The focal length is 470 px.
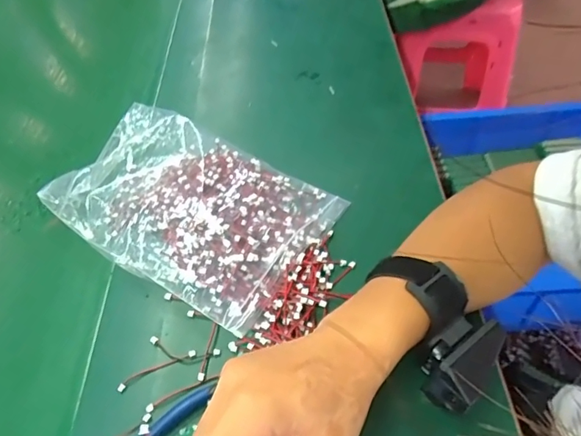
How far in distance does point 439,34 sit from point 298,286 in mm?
1071

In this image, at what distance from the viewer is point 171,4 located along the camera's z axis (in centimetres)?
127.5

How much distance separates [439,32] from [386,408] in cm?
113.2

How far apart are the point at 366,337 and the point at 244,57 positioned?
0.436 m

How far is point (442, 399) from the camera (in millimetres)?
286

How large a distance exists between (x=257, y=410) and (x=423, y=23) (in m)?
1.172

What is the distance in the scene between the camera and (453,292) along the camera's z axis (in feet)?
0.975

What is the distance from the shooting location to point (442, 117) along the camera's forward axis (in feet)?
2.855

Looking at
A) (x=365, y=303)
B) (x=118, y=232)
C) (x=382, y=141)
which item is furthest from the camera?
(x=382, y=141)

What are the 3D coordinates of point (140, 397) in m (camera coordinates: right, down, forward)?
(-0.105, 0.126, 0.328)

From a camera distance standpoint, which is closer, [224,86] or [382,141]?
[382,141]

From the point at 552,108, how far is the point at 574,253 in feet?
2.137

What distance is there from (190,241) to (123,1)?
1255mm

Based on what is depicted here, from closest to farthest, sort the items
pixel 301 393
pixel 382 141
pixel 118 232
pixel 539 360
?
pixel 301 393 < pixel 118 232 < pixel 382 141 < pixel 539 360

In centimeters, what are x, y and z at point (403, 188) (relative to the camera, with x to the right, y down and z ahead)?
(11.2, -3.0, 46.6)

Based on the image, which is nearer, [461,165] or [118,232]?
[118,232]

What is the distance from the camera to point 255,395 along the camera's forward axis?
0.754 ft

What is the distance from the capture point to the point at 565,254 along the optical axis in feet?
1.093

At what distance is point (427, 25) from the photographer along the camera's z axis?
1191 millimetres

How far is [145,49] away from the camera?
147.5 centimetres

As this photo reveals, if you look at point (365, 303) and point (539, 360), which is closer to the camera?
point (365, 303)

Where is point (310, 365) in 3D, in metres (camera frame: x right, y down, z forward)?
(0.011, 0.079, 0.251)

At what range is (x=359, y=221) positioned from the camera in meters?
0.460
